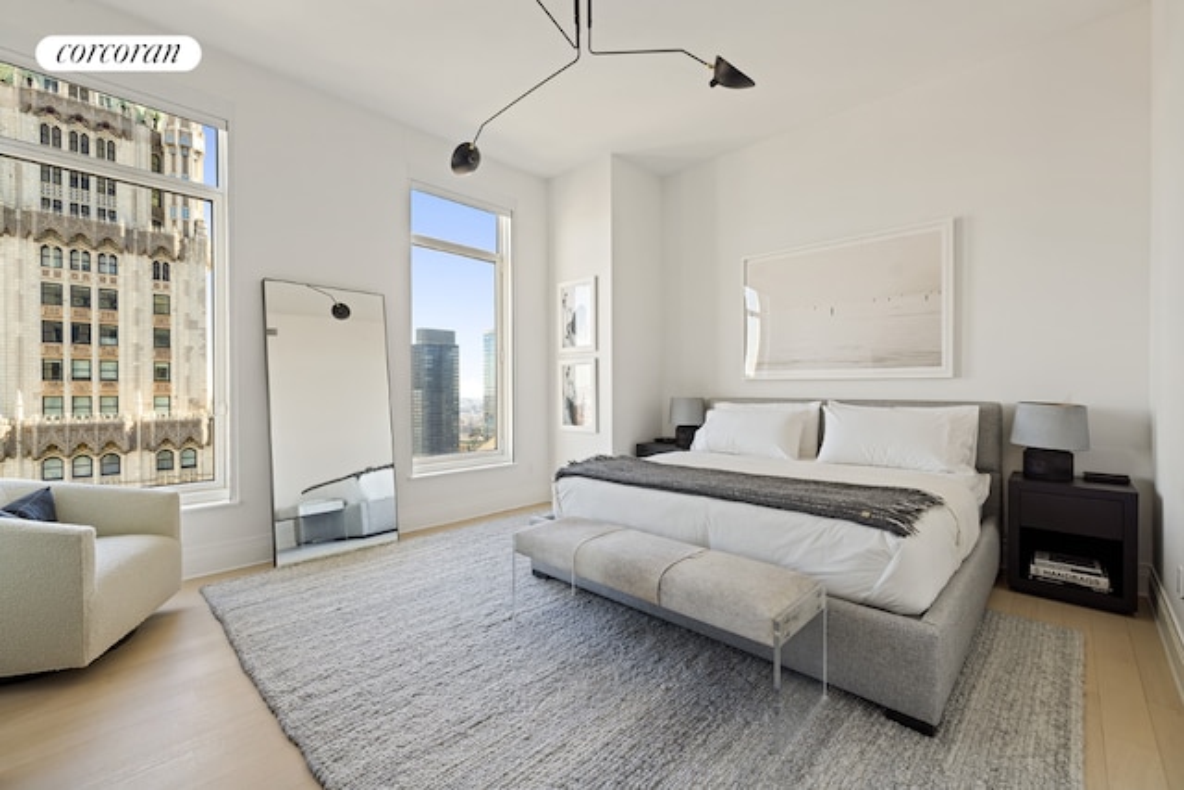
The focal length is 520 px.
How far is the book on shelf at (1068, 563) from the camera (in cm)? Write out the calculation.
Opposite edges: (1033, 557), (1103, 568)
Real span ≈ 37.9 cm
Apparent span = sqrt((1103 - 1033)^2 + (568 - 557)^2) = 71 px
Depth = focal length * real span / apparent span = 520 * 37.9 / 71 = 277.6 cm
